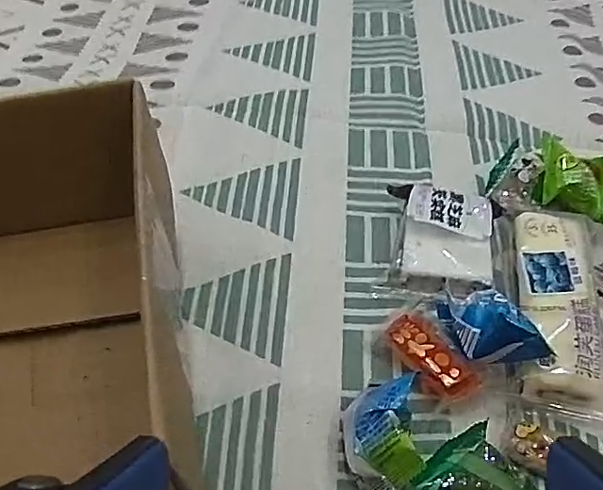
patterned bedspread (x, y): 272,47
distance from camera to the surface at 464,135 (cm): 46
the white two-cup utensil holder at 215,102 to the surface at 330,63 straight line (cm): Not in view.
